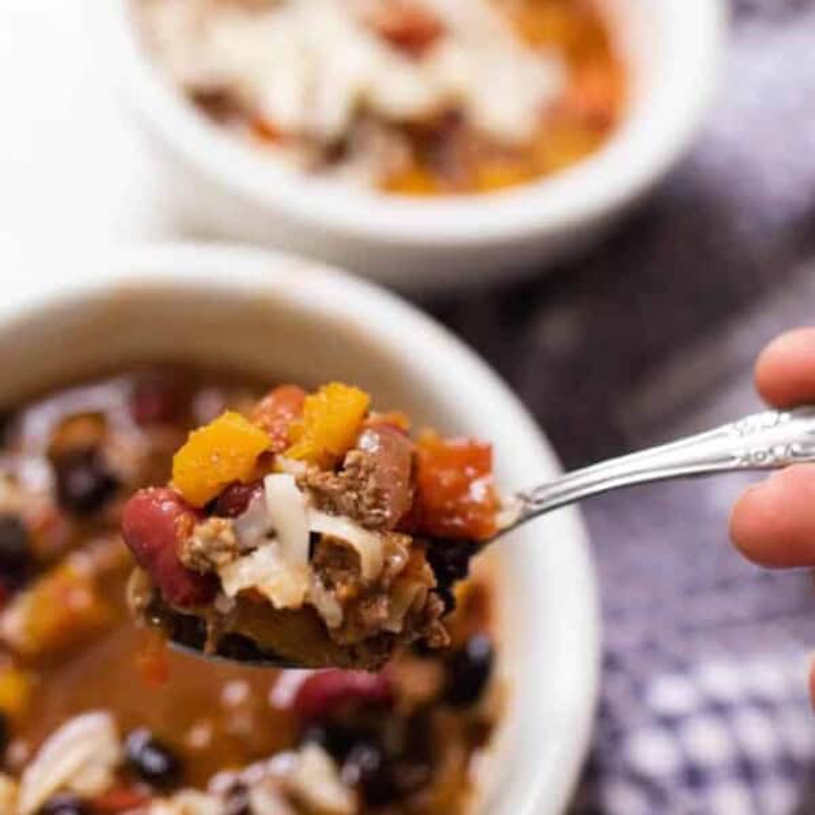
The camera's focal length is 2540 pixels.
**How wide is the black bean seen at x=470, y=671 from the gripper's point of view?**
7mm

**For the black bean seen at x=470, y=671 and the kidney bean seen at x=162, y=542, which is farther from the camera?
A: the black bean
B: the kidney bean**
A

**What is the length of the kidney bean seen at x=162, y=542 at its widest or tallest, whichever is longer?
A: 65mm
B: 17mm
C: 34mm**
B

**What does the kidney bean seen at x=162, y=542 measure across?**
11mm

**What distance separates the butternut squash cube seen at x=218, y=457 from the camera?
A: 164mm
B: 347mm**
B

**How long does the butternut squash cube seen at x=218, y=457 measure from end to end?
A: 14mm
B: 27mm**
A

